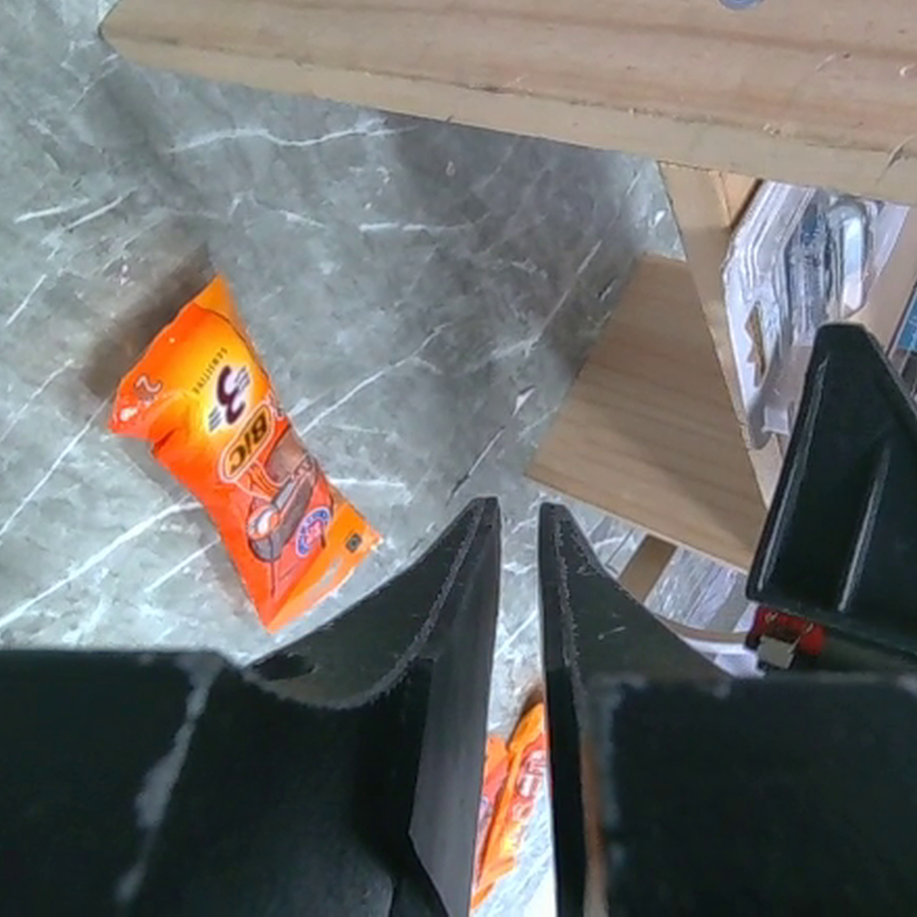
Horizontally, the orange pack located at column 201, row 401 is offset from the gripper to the left.
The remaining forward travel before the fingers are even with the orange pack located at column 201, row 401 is 11.1 centimetres.
